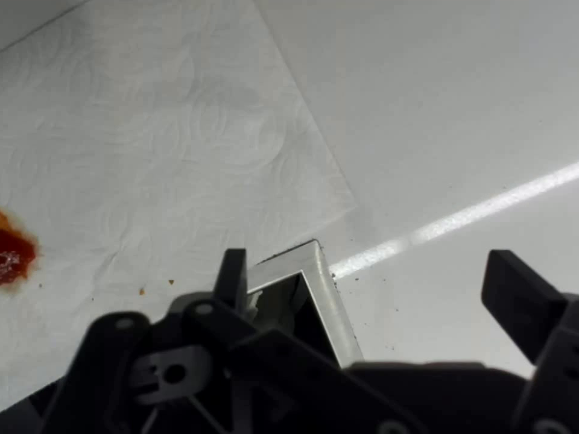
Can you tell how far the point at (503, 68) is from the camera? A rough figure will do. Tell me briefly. The camera is separated from the point at (503, 68) by 282 millimeters.
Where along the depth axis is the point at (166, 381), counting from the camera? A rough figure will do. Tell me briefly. The point at (166, 381) appears at a camera distance of 112 millimeters.
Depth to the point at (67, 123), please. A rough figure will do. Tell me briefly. The estimated depth of the point at (67, 123) from the camera is 252 millimeters.
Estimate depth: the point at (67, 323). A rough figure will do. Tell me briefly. From where the picture was taken, the point at (67, 323) is about 282 millimeters away.
